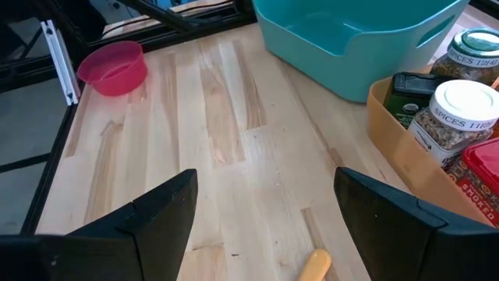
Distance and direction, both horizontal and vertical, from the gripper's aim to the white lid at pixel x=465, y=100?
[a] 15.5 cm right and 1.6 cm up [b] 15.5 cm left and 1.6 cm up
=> a
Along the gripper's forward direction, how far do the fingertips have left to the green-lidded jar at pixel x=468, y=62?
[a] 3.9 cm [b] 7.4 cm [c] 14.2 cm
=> c
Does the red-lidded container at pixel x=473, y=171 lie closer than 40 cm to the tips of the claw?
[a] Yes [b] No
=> a
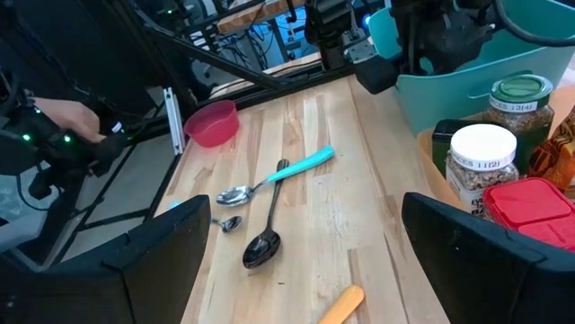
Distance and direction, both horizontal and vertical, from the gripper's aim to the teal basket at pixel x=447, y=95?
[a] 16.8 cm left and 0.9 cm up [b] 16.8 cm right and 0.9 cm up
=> b
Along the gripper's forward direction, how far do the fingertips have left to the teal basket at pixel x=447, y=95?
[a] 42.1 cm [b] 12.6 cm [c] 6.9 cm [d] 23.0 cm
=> d
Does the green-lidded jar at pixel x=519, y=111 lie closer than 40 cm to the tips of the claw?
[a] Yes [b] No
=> a
